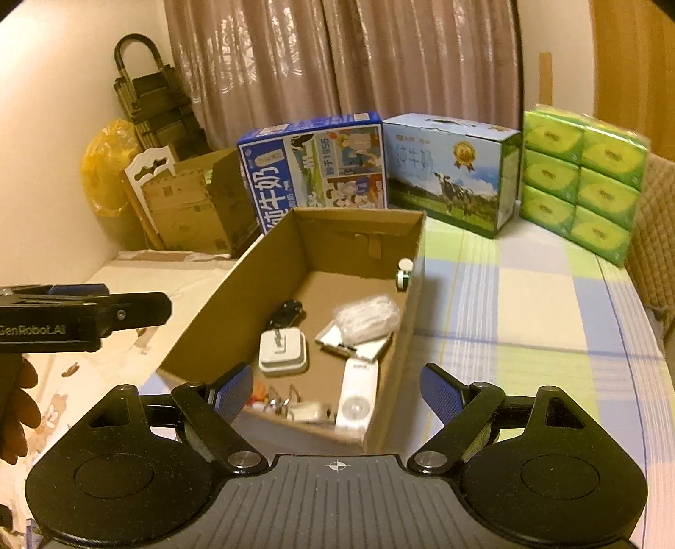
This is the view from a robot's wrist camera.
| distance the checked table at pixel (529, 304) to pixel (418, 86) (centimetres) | 125.4 |
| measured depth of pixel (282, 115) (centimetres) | 157.5 |
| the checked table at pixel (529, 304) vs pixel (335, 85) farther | pixel (335, 85) |
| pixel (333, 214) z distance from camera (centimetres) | 47.9 |
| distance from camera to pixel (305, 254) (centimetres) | 55.3 |
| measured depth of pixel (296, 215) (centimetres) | 50.4 |
